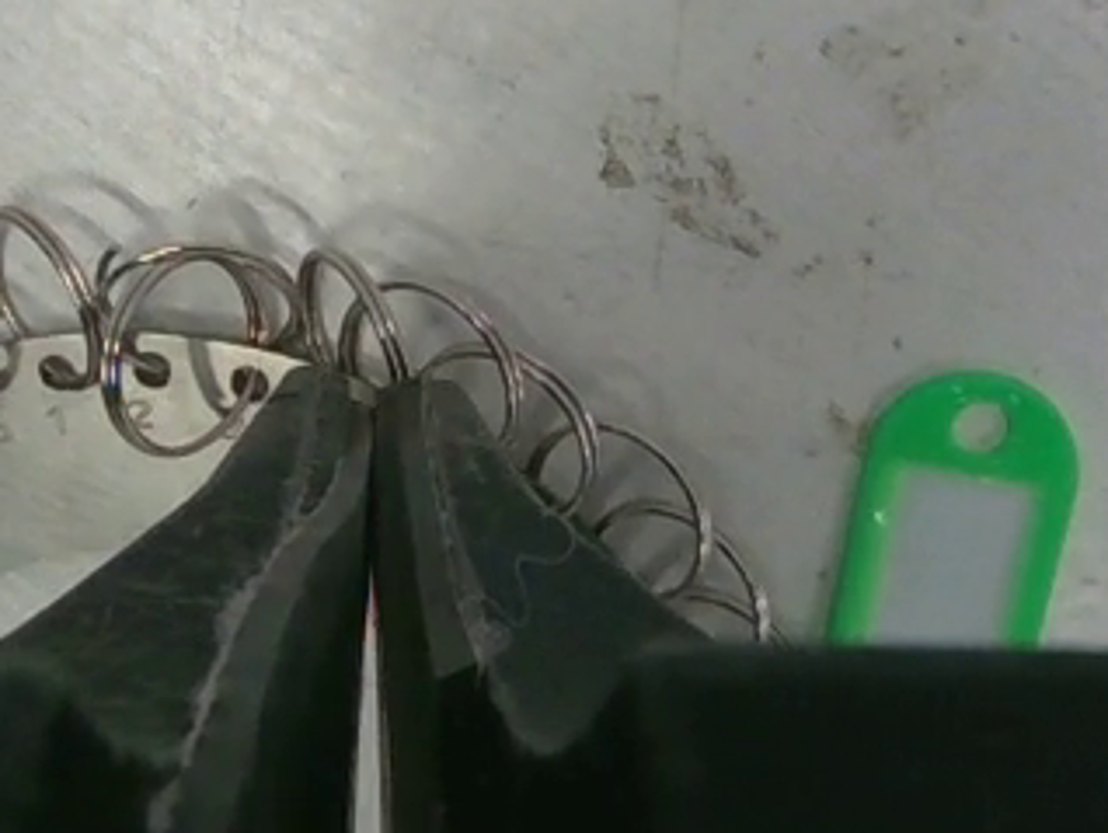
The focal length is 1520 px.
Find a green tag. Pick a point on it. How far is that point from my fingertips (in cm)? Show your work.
Where the fingertips would meet: at (365, 392), depth ≈ 14.9 cm
Green tag: at (966, 472), depth ≈ 16.5 cm
Forward = object depth - fingertip depth = 16.5 - 14.9 = 1.6 cm
Right of the fingertips ≈ 6.5 cm
Down from the fingertips ≈ 1.1 cm
Straight-line distance = √(forward² + right² + down²) = √(1.6² + 6.5² + 1.1²) = 6.8 cm
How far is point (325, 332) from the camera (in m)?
0.17
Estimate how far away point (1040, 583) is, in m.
0.17
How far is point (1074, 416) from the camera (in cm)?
16.1
